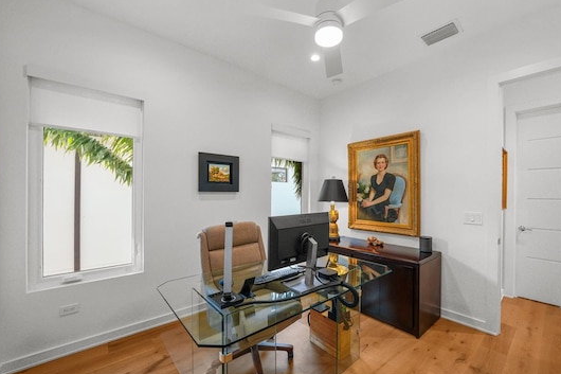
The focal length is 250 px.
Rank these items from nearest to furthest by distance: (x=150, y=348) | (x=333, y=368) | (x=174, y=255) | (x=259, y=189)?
(x=333, y=368) → (x=150, y=348) → (x=174, y=255) → (x=259, y=189)

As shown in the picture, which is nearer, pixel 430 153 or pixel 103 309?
pixel 103 309

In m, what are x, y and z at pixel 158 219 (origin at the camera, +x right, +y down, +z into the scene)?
(-1.23, 0.34, 2.65)

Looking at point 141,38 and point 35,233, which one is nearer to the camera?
point 35,233

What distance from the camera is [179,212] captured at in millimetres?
2780

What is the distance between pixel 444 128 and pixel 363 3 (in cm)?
186

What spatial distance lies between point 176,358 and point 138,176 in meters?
1.70

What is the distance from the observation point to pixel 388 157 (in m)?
3.16

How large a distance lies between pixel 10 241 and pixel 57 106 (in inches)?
43.7

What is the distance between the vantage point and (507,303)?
2.86 m

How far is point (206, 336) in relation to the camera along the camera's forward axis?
4.04 ft

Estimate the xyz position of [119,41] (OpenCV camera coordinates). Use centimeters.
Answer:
(-149, -135, 251)

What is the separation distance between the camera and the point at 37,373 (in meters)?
1.95

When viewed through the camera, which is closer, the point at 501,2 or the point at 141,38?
the point at 501,2

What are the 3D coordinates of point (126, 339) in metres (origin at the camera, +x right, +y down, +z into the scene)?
(-1.41, 1.41, 2.38)

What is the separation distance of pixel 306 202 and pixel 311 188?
0.85ft

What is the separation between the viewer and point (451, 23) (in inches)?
90.4

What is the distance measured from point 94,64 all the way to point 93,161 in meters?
0.86

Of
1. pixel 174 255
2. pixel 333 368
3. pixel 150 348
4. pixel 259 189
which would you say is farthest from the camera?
pixel 259 189

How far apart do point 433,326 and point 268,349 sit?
1743mm

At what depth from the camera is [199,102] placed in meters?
2.96

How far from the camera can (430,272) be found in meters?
2.45

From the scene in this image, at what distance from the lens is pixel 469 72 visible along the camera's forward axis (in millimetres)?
2542
